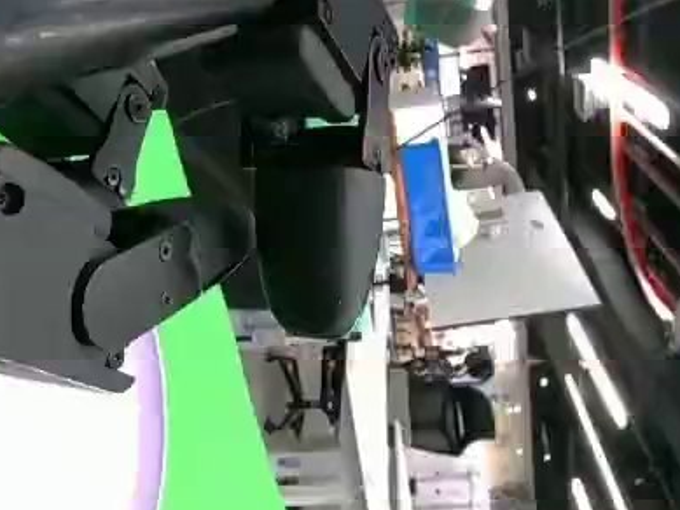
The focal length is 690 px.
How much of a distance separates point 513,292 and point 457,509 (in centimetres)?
423.9

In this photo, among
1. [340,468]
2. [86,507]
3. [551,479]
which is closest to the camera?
[86,507]

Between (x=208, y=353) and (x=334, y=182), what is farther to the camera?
(x=208, y=353)

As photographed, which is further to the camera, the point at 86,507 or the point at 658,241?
the point at 658,241

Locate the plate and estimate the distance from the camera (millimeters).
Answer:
(60, 472), 342 millimeters

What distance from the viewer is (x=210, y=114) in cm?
102.6

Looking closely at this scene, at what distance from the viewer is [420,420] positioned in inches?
147.40

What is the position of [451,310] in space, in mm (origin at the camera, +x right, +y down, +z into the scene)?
(239, 116, 1524)

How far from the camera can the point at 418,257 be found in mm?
1248

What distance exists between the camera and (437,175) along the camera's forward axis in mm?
1229

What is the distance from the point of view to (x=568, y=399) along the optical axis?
5.63 m

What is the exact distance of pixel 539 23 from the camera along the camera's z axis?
5.88 meters

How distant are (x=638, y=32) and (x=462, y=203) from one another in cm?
546.0

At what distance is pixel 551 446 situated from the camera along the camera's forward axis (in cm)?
560.2

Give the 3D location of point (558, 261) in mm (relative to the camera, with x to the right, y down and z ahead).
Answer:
(487, 11, 1584)

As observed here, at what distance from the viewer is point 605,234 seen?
633.3 cm

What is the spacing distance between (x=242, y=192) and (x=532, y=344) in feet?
16.48

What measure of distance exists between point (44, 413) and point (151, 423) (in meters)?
0.10
